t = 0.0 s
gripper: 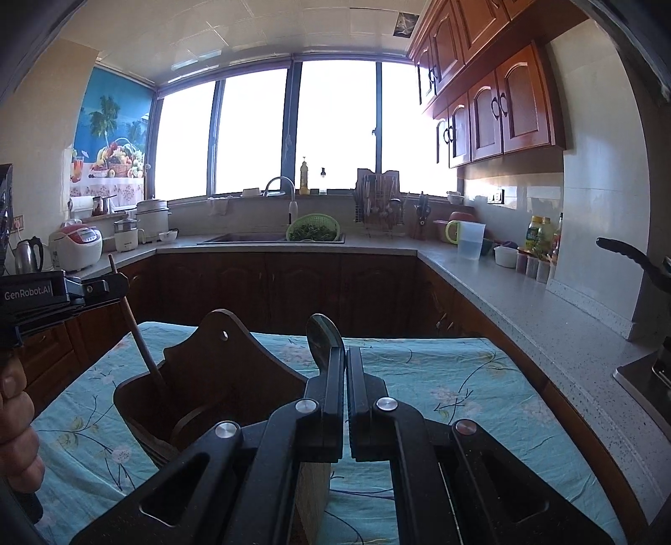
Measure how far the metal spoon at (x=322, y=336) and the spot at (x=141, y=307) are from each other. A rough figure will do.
Approx. 5ft.
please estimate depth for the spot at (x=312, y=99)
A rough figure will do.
Approx. 5ft.
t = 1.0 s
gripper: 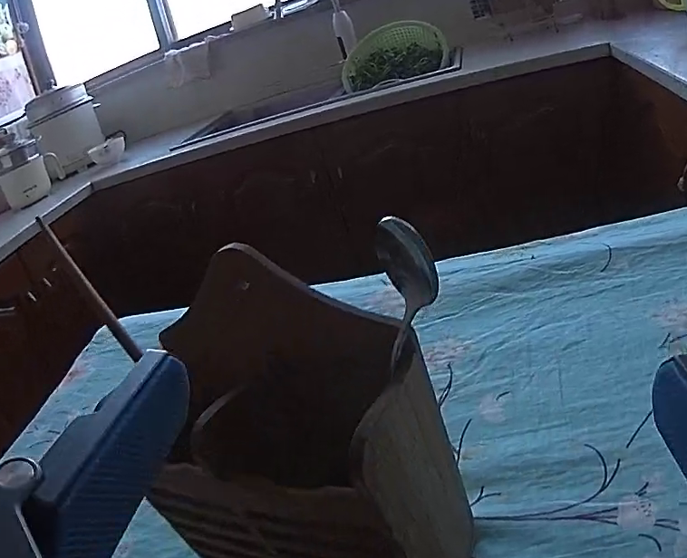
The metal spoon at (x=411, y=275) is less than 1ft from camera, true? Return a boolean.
True
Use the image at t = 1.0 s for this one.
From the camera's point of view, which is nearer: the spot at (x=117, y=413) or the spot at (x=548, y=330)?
The spot at (x=117, y=413).
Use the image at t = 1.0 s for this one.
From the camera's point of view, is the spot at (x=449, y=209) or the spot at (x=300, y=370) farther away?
The spot at (x=449, y=209).
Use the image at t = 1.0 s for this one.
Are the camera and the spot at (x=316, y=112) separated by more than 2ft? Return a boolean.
True
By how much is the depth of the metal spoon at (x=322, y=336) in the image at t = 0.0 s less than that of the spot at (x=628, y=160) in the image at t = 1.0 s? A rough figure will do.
3ft.
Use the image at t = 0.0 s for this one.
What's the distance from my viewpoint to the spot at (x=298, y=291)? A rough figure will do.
Approx. 4ft.
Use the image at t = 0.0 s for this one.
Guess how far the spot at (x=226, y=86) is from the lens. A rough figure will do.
Approx. 5ft.
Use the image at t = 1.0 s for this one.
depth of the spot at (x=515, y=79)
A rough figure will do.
Approx. 4ft.
